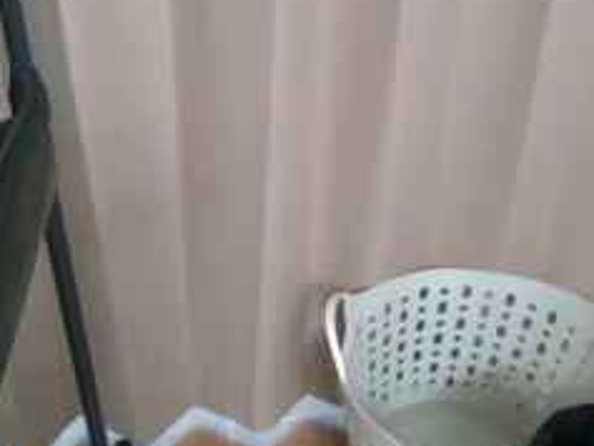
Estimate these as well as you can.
distance from camera to the spot at 467,206?
Roughly 1179 mm from the viewpoint.

Depth reading at the spot at 572,241?
About 1253 mm.

Distance of the spot at 329,146 from the lens?
Maybe 1064 mm.

Which is nearer in depth, the spot at 194,241 or the spot at 562,414?
The spot at 562,414 is the nearer one.

800 mm — is the spot at 369,339 closer than that to the camera? Answer yes or no.
no

The spot at 194,241 is how far from the spot at 562,414?
Estimated: 553 mm.

What's the straight distance from the spot at 467,206 over to the spot at 472,246?
Looks like 96 mm.

Checking: how far is the spot at 472,246 from my camera right now?
That's 1250 mm.

